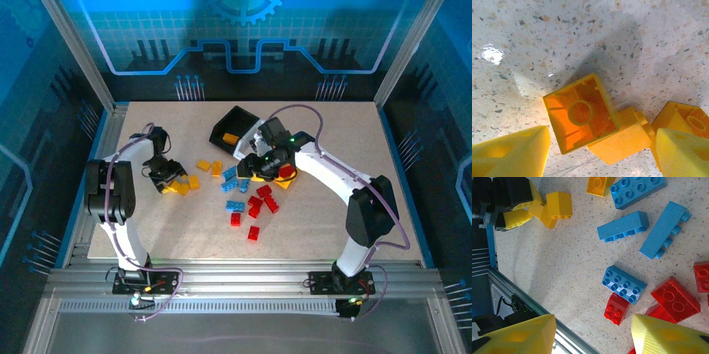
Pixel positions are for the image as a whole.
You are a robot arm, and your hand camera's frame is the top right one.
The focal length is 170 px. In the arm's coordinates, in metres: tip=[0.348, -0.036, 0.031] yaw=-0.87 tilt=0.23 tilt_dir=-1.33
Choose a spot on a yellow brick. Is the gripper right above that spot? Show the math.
Yellow brick: at (581, 115)
Where the gripper would land: (602, 135)
Offset right in the picture ≈ -0.010 m
Offset up in the picture ≈ 0.008 m
Picture right, in the arm's axes = (cos(yaw), sin(yaw)) = (cos(-0.87), sin(-0.87)) = (0.645, -0.764)
Picture up, in the arm's axes = (-sin(yaw), cos(yaw)) = (0.764, 0.645)
Move = offset right × picture right + offset up × picture up = -0.010 × (0.645, -0.764) + 0.008 × (0.764, 0.645) = (0.000, 0.013) m
Goal = tip + move = (0.348, -0.036) + (0.000, 0.013) = (0.348, -0.023) m
Distance to move = √(0.000² + 0.013²) = 0.013 m
Lined up (within 0.02 m)? 0.013 < 0.02, so yes
